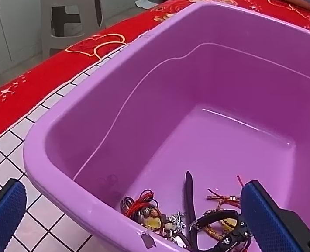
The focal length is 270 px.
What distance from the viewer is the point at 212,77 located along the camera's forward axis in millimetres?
438

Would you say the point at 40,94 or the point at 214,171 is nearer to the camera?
the point at 214,171

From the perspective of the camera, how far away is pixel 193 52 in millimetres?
387

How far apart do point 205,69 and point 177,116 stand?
91mm

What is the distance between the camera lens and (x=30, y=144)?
0.538ft

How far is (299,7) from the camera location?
1.00m

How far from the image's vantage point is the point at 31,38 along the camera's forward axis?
4.956 feet

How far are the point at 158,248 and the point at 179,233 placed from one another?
202 mm

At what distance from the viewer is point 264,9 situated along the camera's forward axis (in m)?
0.93

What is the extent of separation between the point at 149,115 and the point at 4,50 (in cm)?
145.5

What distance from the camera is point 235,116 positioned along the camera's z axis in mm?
455

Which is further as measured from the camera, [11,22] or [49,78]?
[11,22]

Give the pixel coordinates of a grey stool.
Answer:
(70, 11)

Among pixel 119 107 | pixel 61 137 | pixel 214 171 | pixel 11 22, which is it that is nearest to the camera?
pixel 61 137

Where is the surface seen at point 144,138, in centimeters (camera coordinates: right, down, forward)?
(-1.3, 1.5, 33.6)

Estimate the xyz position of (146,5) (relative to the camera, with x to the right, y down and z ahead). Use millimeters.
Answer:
(-64, -1064, 2205)

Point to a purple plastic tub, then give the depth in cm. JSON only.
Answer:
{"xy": [90, 120], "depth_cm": 22.2}

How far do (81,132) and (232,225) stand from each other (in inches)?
8.63

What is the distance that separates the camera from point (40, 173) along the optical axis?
5.90 inches
